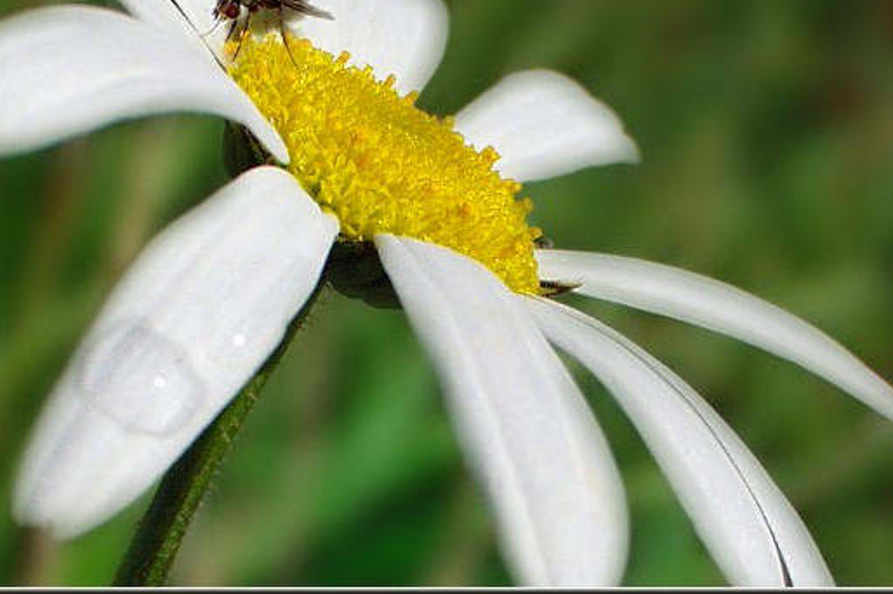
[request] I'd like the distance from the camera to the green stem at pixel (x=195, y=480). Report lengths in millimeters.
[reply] I'd estimate 102 millimeters.
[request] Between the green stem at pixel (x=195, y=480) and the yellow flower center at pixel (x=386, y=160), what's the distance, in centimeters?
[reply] Somewhere around 1.8 centimeters.
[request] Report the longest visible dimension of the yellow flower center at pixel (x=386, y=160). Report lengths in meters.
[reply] I make the yellow flower center at pixel (x=386, y=160) about 0.016 meters.
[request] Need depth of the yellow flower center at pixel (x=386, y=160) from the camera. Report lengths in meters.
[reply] Roughly 0.114 meters from the viewpoint.
